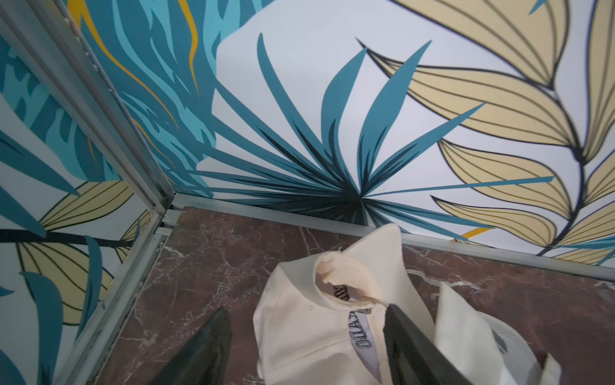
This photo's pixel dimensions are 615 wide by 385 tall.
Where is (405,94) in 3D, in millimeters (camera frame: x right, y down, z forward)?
(92, -85, 201)

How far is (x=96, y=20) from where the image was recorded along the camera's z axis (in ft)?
0.60

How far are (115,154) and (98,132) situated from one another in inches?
1.18

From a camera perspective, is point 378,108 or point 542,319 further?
point 542,319

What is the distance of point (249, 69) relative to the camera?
199 millimetres

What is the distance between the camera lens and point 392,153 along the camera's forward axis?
0.836 feet

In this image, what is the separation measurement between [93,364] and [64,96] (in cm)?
26.4

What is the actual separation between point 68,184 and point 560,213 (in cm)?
61.8

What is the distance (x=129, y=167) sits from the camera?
11.02 inches

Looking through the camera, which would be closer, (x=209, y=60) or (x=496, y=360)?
(x=209, y=60)

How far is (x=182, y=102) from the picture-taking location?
23.3cm

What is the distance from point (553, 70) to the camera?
0.17 meters

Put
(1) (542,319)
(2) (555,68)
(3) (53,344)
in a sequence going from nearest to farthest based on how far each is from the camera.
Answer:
1. (2) (555,68)
2. (3) (53,344)
3. (1) (542,319)

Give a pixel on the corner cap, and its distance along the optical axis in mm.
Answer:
[309,333], 248 mm

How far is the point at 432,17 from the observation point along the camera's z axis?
0.16m

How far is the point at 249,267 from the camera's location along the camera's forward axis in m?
0.30

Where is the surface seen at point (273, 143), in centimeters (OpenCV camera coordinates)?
(-4.1, -5.5, 26.2)

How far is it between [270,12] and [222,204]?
0.26 meters
